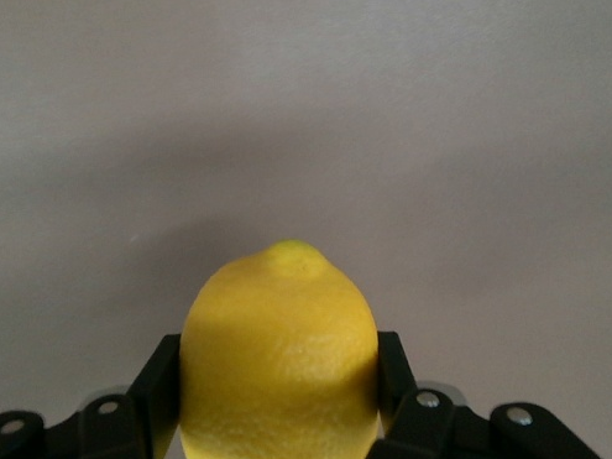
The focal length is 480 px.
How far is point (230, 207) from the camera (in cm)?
28.1
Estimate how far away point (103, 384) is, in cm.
30.1
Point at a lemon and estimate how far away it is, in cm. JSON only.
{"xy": [280, 338], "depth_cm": 13.7}
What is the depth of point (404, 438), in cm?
9.7
